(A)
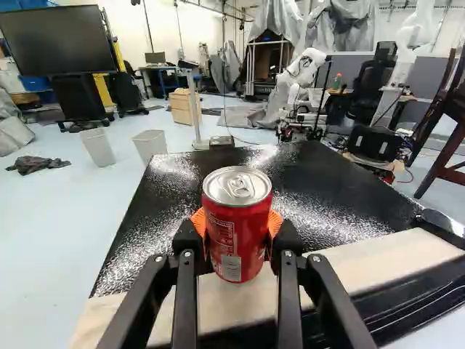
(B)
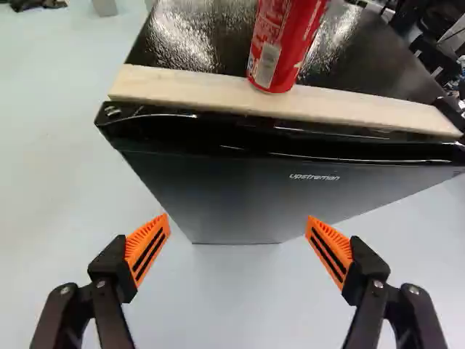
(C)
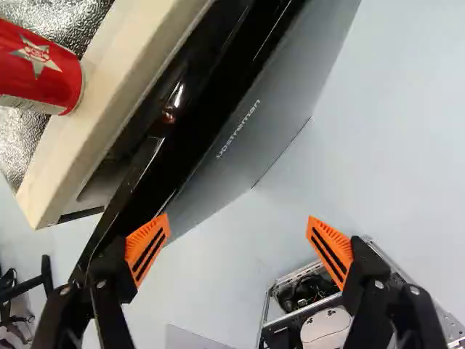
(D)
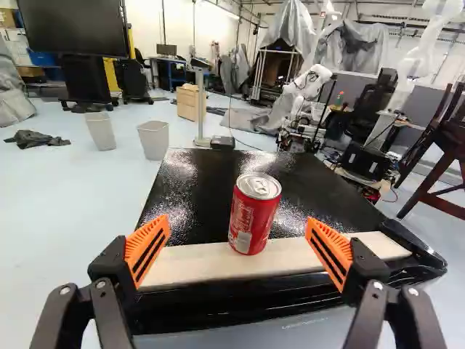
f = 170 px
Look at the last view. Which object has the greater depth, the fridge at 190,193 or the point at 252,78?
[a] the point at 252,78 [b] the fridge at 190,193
a
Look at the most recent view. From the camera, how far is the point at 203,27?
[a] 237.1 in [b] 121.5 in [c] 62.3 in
a
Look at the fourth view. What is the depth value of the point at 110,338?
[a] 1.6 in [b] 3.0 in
b
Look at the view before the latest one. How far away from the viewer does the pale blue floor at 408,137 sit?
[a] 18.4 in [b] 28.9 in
b
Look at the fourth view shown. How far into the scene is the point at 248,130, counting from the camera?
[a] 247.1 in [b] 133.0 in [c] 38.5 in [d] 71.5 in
b
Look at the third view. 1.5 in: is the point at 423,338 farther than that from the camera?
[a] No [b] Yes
b
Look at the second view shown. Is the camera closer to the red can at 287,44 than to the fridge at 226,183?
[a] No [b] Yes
b
